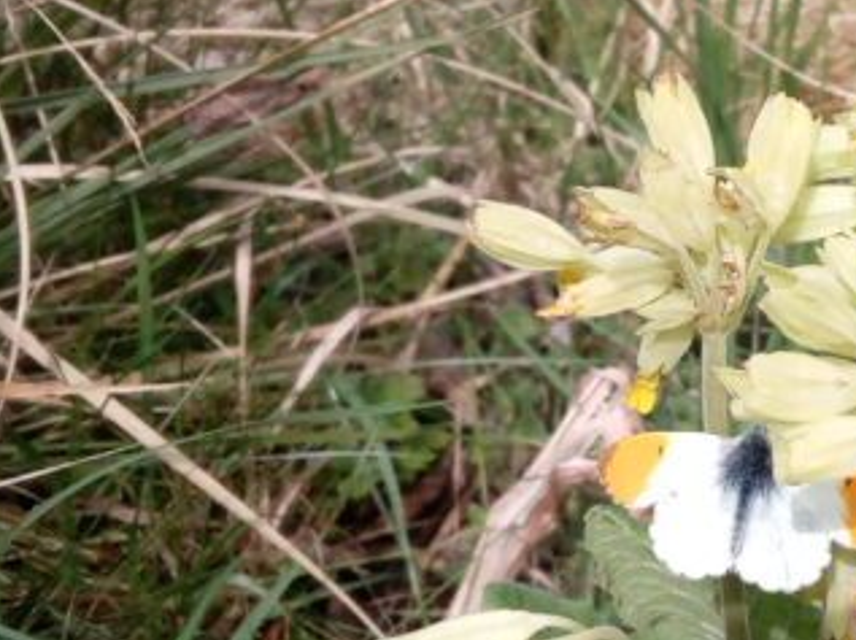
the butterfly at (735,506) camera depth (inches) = 16.9
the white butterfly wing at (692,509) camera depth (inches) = 16.9
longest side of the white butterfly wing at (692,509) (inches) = 0.8
